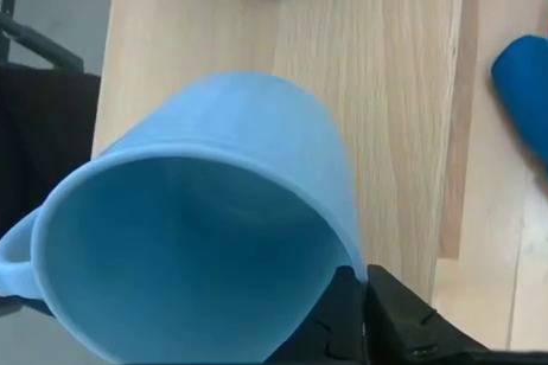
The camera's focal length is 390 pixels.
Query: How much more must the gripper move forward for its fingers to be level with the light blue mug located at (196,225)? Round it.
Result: 6 cm
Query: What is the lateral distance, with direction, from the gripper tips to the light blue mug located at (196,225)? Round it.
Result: left by 6 cm
